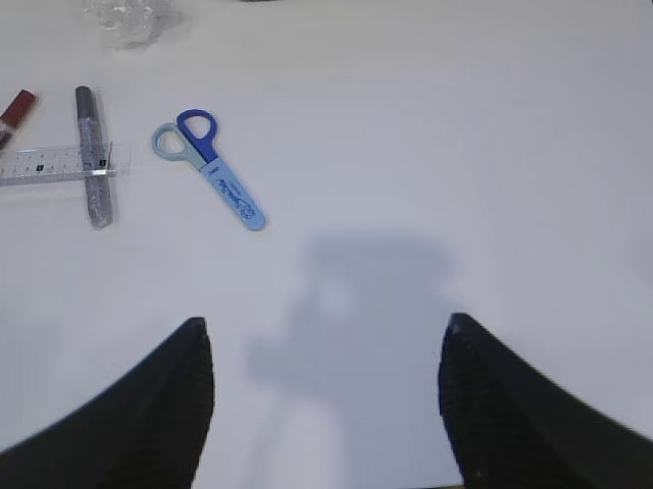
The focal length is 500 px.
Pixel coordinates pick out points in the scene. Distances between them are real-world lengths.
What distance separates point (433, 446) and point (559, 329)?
0.362ft

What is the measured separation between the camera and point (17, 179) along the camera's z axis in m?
0.399

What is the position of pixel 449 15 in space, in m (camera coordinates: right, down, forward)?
(0.102, -0.177, 0.427)

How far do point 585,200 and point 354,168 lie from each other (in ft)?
0.541

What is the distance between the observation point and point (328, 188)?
376 millimetres

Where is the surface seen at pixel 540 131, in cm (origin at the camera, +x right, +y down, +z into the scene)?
(15.9, -7.0, 37.9)

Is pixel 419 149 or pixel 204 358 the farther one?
pixel 419 149

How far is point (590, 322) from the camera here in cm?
32.5

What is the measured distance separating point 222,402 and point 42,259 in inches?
6.93

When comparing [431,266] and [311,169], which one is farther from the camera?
[311,169]

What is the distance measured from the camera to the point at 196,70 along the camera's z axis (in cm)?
42.9

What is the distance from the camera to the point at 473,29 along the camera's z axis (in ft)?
1.378

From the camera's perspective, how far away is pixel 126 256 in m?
0.369

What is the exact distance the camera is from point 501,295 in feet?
1.101

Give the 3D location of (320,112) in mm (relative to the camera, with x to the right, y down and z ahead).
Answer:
(-6, -90, 402)

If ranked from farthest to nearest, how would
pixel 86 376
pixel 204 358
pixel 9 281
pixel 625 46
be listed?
pixel 625 46, pixel 9 281, pixel 86 376, pixel 204 358

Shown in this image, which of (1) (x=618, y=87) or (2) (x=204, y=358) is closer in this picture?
(2) (x=204, y=358)

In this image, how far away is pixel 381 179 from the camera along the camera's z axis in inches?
14.75

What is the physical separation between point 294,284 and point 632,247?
230 millimetres

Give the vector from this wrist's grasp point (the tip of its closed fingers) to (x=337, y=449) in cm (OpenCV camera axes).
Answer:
(0.7, 11.3, 18.8)

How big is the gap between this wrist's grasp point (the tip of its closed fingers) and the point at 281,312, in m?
0.227

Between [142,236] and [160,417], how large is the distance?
309mm

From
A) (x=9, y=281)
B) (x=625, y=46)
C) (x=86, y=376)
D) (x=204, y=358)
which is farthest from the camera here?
(x=625, y=46)

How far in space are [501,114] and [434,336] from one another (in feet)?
0.592

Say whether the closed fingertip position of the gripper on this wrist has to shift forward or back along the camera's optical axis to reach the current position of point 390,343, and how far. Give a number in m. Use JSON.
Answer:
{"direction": "forward", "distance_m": 0.209}

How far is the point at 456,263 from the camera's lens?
0.346m

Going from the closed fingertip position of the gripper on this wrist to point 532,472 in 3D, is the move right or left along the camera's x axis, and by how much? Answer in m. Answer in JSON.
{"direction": "right", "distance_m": 0.031}
